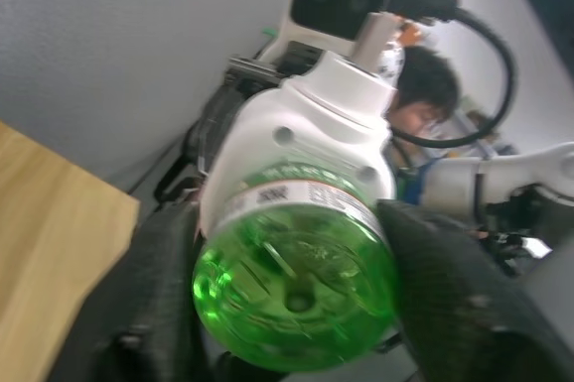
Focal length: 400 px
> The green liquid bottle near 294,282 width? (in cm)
roughly 4.2 cm
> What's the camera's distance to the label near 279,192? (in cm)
Depth: 8.1 cm.
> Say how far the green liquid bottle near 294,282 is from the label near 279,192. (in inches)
It's about 0.8 in.
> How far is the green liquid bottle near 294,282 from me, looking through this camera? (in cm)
I'd estimate 8.3 cm.
